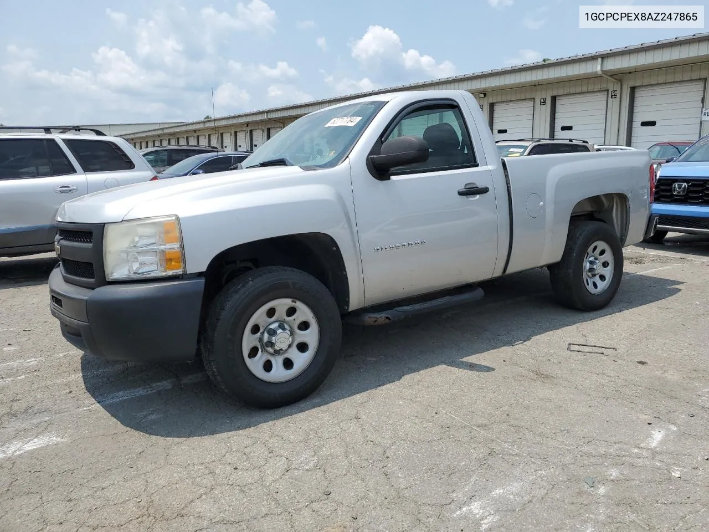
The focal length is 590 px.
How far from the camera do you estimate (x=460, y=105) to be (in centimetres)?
466

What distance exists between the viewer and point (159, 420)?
3.50 m

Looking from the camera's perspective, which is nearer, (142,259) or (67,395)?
(142,259)

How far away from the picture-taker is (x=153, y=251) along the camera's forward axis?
324cm

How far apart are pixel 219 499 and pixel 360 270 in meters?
1.72

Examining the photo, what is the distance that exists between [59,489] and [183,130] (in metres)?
44.5

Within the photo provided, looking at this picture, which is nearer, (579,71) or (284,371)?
(284,371)

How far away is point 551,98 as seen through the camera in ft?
63.7

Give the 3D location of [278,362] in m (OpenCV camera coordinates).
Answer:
(-0.47, 0.60, 3.62)

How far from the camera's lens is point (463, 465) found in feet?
9.64

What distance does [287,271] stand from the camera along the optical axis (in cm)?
361

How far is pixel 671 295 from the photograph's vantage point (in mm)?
6191

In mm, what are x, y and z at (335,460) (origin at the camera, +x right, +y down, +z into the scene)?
(-98, 994, 2996)

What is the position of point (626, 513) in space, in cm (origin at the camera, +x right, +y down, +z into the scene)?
(118, 108, 255)

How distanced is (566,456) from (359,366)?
168 cm

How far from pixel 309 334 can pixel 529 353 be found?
1.85 metres

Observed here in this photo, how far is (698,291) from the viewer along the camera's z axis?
6.32 meters

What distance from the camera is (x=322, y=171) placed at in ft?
12.5

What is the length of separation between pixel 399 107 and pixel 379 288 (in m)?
1.34

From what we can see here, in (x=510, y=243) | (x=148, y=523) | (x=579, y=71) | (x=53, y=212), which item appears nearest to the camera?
(x=148, y=523)

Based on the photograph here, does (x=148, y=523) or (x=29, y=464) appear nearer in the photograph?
(x=148, y=523)

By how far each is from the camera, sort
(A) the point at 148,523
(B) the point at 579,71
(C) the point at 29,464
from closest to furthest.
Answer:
(A) the point at 148,523, (C) the point at 29,464, (B) the point at 579,71

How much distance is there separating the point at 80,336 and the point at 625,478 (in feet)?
9.98
